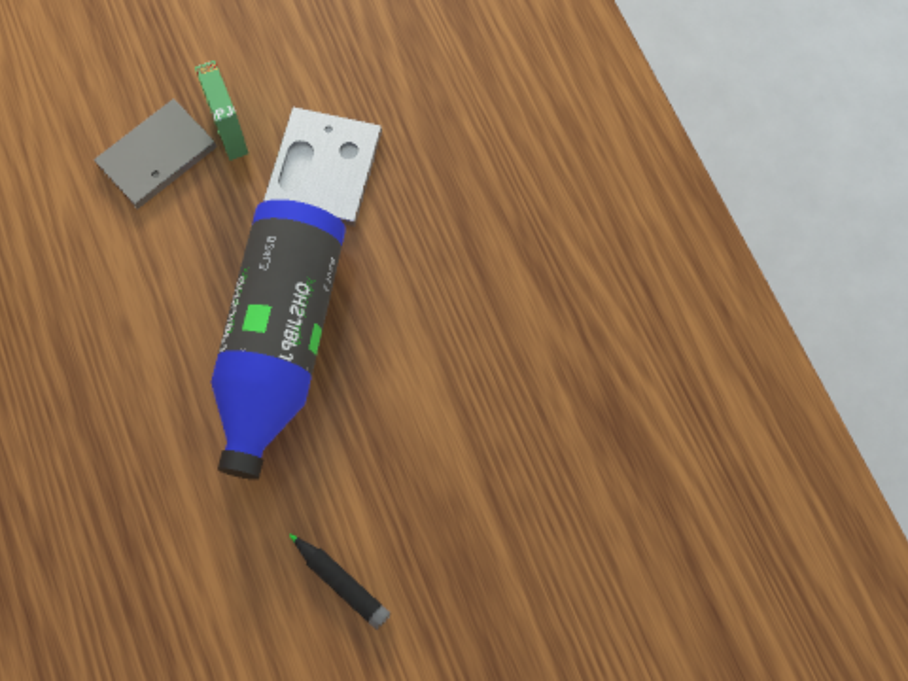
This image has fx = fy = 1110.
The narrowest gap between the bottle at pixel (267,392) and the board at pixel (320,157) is 0.7 inches.
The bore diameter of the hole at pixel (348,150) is 0.6 inches.
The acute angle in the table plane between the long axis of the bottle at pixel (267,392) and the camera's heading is 6 degrees.
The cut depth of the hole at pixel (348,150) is 0.2 inches.
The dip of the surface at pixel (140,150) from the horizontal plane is 0 degrees.
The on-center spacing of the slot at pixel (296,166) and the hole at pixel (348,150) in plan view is 1.7 inches.
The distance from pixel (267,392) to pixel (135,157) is 9.7 inches.
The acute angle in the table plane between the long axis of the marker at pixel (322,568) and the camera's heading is 53 degrees.
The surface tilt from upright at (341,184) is 90 degrees.
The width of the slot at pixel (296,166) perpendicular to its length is 0.8 inches.
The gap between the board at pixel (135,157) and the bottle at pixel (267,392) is 3.3 inches.
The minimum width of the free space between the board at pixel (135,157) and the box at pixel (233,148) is 0.2 inches.
